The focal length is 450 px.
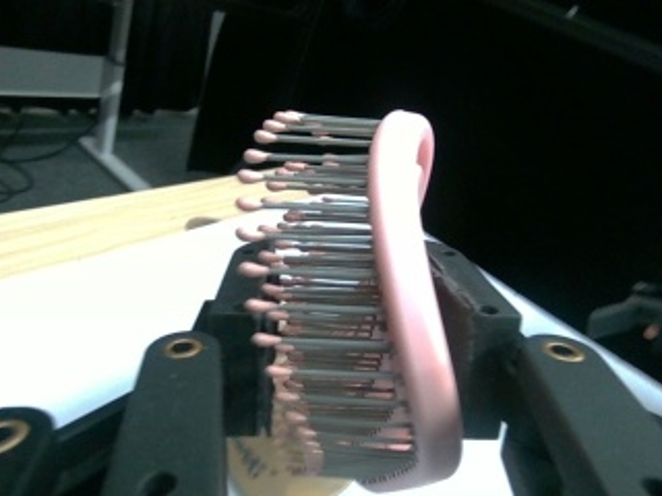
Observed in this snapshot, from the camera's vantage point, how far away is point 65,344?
256mm

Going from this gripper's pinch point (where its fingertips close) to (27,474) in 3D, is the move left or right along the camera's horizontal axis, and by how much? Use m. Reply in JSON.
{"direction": "left", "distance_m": 0.036}

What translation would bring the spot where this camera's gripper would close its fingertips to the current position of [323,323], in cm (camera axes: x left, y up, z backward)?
(0.4, -0.6, 3.3)

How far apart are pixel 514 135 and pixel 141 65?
1.585 metres

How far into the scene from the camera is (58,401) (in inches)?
8.95

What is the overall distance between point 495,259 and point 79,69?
1.508m

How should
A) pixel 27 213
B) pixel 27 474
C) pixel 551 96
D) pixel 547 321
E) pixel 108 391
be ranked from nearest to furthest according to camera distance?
pixel 27 474 < pixel 108 391 < pixel 27 213 < pixel 547 321 < pixel 551 96

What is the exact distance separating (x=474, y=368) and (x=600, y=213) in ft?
4.282

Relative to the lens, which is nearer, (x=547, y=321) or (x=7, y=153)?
(x=547, y=321)

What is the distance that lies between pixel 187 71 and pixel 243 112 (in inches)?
32.67

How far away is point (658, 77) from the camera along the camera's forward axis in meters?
1.058

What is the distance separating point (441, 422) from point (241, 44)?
158.5 centimetres

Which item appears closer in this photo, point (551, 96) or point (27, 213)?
point (27, 213)

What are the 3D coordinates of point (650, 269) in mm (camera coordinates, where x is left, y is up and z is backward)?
(-798, -55, -1166)

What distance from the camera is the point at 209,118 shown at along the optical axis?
5.169 feet

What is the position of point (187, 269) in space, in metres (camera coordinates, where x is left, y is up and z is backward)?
(0.115, -0.017, -0.353)

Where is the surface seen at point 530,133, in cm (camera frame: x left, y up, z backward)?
(-53.5, 30.9, -123.8)

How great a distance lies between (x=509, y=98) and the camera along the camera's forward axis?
124.3 cm

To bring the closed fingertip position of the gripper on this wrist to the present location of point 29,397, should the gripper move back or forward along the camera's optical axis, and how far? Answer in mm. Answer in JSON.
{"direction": "forward", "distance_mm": 109}

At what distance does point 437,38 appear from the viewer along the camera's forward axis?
1.307 metres

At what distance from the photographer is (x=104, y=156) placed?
165.1 centimetres

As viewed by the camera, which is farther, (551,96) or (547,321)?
(551,96)

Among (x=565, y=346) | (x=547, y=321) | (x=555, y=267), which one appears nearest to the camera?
(x=565, y=346)

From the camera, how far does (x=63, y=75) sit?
4.771 ft

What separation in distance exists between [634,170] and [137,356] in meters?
1.247

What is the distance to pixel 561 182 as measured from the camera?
4.032 feet

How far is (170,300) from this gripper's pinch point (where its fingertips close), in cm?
23.8
